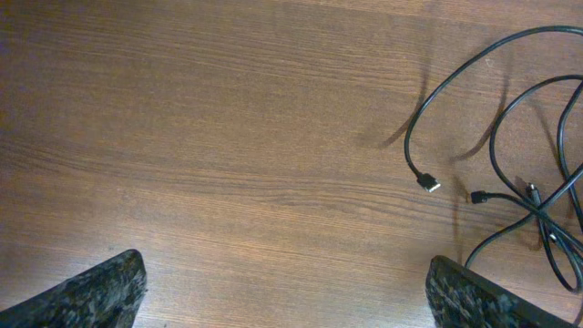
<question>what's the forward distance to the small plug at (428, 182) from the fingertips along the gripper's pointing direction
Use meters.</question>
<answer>0.265 m</answer>
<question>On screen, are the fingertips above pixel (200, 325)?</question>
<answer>yes</answer>
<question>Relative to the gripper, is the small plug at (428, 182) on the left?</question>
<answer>no</answer>
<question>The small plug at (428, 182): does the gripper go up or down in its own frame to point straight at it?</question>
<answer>down</answer>
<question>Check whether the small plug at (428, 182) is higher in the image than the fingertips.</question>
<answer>yes</answer>
